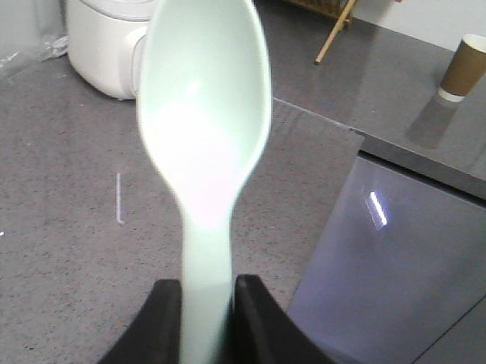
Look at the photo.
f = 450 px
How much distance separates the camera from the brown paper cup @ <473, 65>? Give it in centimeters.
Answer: Approximately 95.8 centimeters.
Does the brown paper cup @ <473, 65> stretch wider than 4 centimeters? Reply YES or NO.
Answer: YES.
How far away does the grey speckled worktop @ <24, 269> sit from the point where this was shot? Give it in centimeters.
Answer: Approximately 55.0 centimeters.
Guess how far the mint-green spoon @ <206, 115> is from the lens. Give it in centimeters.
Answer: Approximately 15.9 centimeters.
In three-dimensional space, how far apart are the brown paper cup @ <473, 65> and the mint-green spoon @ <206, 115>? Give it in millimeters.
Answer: Approximately 1013 millimeters.
